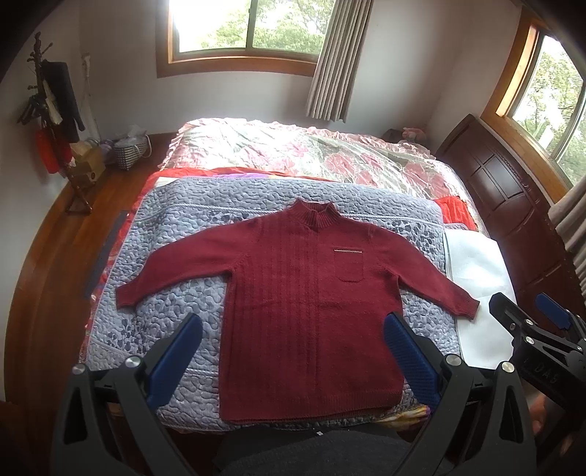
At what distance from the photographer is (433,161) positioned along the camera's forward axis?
128.4 centimetres

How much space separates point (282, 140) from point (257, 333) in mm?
1183

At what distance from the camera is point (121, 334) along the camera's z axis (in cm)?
47.2

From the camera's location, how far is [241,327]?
490 mm

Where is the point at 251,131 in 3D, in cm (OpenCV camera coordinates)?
(-26.2, -75.6, 127.8)

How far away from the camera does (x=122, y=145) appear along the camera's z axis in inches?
57.80

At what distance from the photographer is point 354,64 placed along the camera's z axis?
1250 mm

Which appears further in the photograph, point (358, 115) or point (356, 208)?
point (358, 115)

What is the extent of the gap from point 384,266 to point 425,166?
1.063 meters

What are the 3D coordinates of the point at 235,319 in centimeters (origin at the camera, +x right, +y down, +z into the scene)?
(-13.4, 16.1, 49.3)

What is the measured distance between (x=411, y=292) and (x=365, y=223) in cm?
25.6

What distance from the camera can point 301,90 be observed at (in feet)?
5.161

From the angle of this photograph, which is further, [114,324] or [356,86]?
[356,86]

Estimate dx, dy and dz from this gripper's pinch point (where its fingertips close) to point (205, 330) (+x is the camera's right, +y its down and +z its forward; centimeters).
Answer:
(-20.0, 14.9, 33.3)

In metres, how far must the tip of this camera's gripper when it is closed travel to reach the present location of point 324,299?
0.443

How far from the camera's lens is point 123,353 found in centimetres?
44.3

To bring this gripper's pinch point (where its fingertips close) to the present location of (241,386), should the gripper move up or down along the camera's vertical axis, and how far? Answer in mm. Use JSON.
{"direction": "down", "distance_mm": 268}

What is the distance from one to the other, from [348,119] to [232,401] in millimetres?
2148

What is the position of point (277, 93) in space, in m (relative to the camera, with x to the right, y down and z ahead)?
(-0.136, -1.342, 1.588)

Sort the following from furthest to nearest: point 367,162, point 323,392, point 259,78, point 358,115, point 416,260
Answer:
point 358,115
point 259,78
point 367,162
point 416,260
point 323,392

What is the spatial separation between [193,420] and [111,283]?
0.500m

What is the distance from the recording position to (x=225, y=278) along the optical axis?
1.791 ft

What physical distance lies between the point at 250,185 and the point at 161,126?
1.831 meters

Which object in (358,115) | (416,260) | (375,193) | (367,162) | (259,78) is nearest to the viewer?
(416,260)

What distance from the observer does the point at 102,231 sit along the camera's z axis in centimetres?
126.4

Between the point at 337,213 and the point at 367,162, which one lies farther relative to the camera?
the point at 367,162

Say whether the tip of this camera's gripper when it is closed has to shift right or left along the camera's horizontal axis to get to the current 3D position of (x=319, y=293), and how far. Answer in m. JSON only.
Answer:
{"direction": "right", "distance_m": 0.069}
